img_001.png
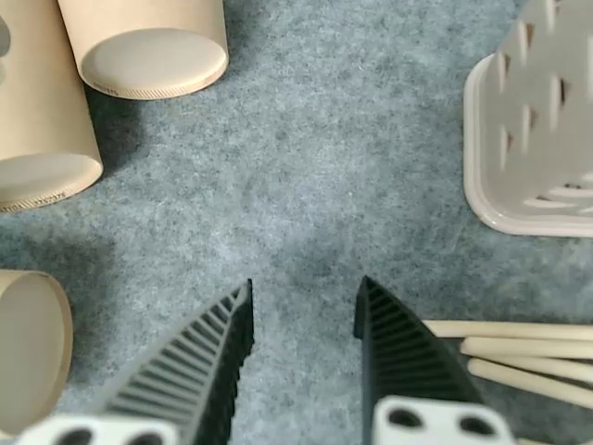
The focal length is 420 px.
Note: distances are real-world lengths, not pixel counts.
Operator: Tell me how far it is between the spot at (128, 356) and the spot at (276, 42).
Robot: It's about 13.5 cm.
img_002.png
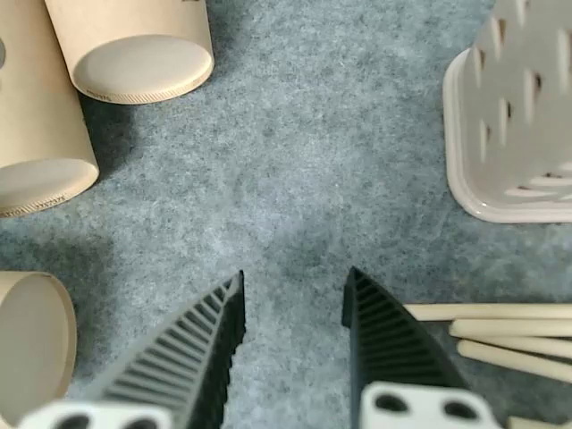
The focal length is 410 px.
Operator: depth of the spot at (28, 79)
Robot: It's roughly 13.8 cm from the lens.
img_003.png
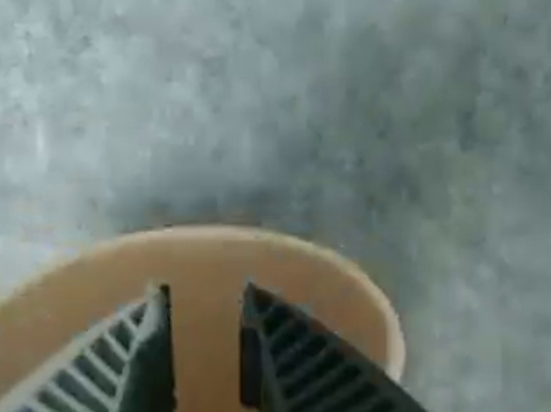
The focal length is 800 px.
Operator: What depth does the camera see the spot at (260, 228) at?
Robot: It's about 17.9 cm away.
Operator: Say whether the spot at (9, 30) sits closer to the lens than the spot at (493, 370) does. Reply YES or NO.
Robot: YES
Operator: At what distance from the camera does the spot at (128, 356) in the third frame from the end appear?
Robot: It's about 16.3 cm away.
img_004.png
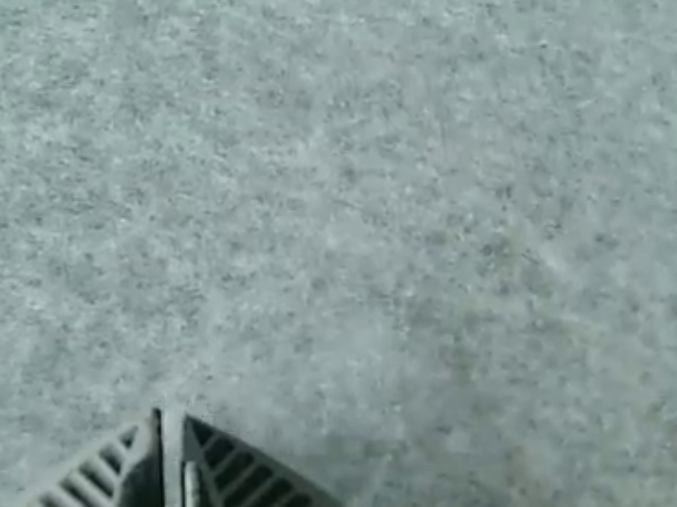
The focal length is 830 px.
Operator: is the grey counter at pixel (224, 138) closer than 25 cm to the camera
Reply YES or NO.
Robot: YES
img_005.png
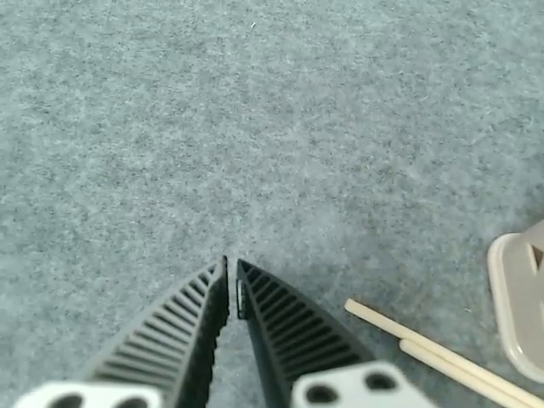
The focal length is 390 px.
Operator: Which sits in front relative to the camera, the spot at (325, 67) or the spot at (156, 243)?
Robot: The spot at (156, 243) is closer to the camera.
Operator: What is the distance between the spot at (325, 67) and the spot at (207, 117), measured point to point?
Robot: That's roughly 6.9 cm.
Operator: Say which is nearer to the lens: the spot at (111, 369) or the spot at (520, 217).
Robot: Should be the spot at (111, 369).
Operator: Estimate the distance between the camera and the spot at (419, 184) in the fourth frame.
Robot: Approximately 19.4 cm.
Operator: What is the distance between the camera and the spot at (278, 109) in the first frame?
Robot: The camera is 16.2 cm from the spot at (278, 109) in the first frame.
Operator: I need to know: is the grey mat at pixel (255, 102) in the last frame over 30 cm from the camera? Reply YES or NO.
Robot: NO
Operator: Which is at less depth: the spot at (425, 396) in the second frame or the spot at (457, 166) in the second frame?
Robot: That's the spot at (425, 396) in the second frame.
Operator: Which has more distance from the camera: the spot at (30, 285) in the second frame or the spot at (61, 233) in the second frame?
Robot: I think the spot at (61, 233) in the second frame.
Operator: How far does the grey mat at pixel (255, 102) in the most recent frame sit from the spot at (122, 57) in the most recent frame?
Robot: 7.1 cm or so.
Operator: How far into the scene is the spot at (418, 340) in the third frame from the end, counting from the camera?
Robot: Roughly 18.9 cm from the viewpoint.
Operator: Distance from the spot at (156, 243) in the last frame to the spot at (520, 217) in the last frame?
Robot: Around 17.7 cm, point to point.
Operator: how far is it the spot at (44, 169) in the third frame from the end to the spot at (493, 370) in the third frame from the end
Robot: They're about 11.5 cm apart.
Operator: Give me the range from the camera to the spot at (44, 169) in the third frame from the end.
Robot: Maybe 17.5 cm.
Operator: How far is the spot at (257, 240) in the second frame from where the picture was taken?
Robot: About 15.9 cm.
